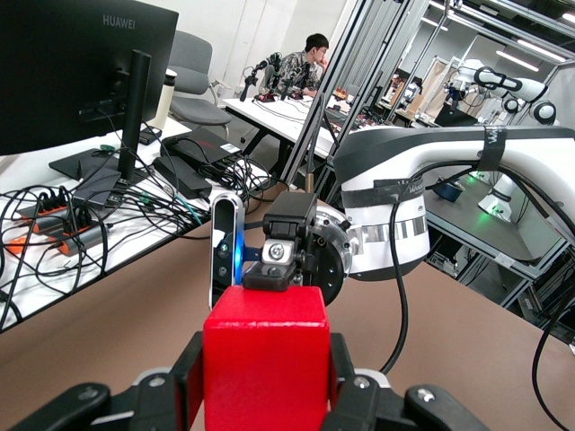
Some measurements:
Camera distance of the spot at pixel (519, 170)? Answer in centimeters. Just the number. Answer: 37.4
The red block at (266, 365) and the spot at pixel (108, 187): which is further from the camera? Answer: spot at pixel (108, 187)
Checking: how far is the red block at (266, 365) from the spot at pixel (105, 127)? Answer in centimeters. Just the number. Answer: 97.4
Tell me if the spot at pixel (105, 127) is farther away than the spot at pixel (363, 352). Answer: Yes
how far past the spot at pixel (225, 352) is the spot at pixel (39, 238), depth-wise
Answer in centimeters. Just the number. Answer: 53.0
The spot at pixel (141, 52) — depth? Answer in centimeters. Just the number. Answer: 82.3
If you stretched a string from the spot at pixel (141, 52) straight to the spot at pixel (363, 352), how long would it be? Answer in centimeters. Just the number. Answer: 87.0
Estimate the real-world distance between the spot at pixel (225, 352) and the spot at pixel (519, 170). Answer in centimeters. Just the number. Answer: 38.0
